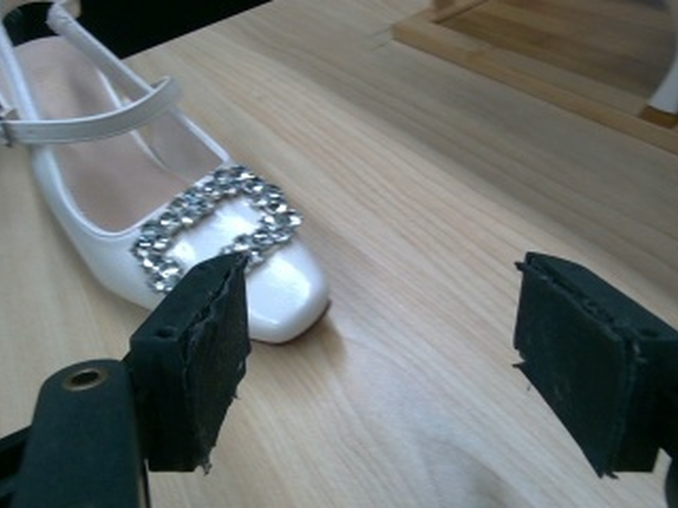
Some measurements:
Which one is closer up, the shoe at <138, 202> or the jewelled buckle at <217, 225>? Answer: The jewelled buckle
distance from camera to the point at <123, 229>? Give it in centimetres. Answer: 18.8 cm
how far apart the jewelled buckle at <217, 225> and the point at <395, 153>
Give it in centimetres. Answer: 12.0 cm
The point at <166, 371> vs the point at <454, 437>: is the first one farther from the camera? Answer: No
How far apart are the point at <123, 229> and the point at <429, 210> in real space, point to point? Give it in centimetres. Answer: 13.3 cm
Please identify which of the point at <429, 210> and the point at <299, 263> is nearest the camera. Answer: The point at <299, 263>
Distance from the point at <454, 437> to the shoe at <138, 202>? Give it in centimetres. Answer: 15.8 cm
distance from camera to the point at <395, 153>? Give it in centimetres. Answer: 25.1 cm
